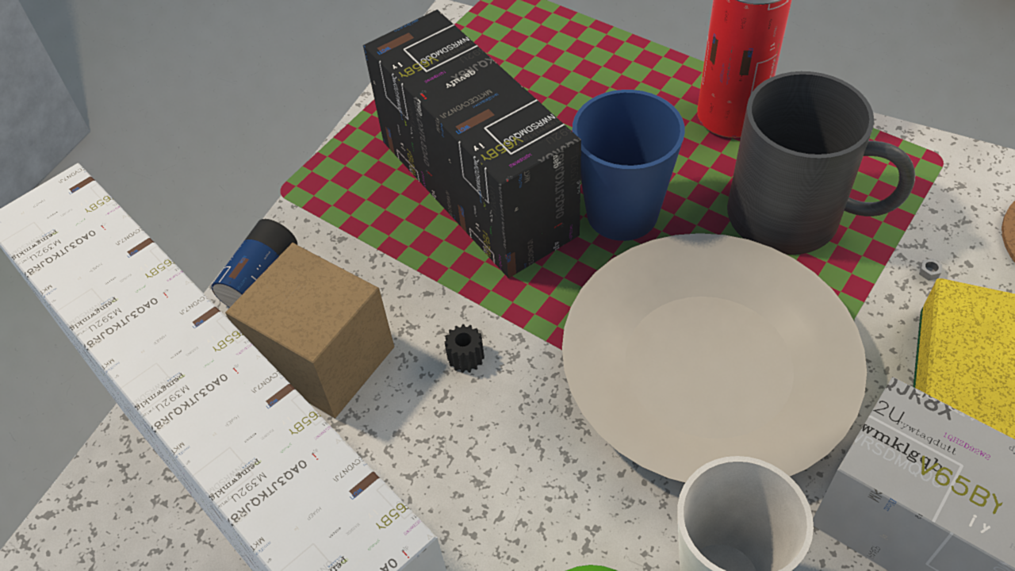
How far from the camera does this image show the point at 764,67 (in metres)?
0.703

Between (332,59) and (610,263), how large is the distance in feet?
5.709

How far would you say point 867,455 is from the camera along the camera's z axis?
0.519 meters

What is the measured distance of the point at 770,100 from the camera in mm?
672

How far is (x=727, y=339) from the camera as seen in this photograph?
648mm

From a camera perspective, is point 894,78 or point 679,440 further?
point 894,78

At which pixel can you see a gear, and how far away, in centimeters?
[464,348], 63.3 centimeters

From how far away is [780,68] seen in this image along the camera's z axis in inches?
85.52

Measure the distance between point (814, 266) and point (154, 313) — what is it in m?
0.447

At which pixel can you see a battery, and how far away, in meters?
(252, 259), 0.672 meters

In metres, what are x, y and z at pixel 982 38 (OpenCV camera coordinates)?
(1.067, -0.555, 2.199)

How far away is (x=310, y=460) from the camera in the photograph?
0.397 meters

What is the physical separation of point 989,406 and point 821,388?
0.310 feet

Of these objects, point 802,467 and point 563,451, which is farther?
point 563,451

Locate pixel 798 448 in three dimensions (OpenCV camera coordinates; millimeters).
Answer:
(174, 98, 585)

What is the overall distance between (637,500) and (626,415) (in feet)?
0.173

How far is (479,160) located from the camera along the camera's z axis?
624 mm

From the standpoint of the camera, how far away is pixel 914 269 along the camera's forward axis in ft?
2.230

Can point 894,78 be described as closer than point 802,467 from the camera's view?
No
